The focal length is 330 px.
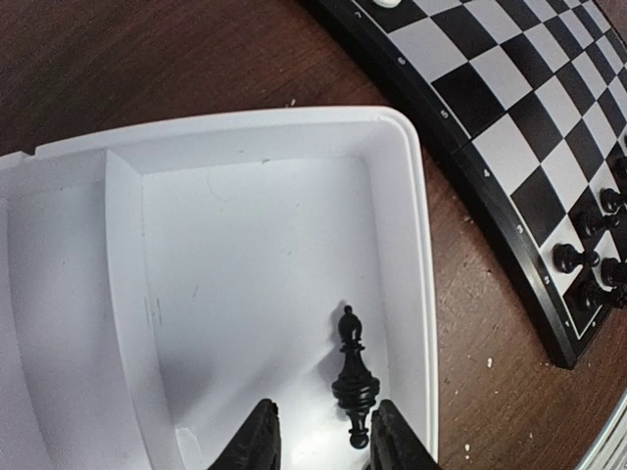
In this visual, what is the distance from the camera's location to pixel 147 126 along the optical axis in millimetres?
90

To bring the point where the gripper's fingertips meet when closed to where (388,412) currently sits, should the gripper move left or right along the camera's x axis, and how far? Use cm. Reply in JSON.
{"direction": "right", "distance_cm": 1.7}

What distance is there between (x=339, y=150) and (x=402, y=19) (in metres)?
0.081

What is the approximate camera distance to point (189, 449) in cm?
12.1

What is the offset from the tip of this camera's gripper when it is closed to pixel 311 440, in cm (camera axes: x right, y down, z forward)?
(-0.6, 3.5, 3.7)

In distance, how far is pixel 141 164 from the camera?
112mm

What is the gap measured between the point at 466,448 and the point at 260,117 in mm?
187

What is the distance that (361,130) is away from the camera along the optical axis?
0.362ft

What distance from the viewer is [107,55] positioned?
127mm

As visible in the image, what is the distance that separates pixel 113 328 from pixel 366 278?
11.2 centimetres

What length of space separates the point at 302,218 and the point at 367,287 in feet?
0.131

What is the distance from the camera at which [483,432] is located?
0.484 feet

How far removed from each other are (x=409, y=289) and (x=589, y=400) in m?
0.194

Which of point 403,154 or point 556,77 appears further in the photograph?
point 556,77

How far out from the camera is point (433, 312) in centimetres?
10.1

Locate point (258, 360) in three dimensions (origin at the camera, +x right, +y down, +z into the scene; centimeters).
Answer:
(-2.6, 4.8, 12.8)

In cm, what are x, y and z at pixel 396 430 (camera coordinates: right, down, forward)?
(1.9, 4.7, 7.2)

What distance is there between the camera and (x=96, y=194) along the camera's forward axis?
0.397 feet

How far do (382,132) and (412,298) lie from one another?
5.9 cm

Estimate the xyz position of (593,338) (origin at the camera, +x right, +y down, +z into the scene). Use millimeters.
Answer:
(161, 56, 145)

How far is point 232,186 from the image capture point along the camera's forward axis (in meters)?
0.131

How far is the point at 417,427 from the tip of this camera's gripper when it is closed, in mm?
42

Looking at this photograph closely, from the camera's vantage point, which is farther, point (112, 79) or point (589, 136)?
point (589, 136)

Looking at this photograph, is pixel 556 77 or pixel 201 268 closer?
pixel 201 268

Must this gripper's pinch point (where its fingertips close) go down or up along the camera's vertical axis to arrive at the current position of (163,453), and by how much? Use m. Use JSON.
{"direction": "down", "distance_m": 0.030}
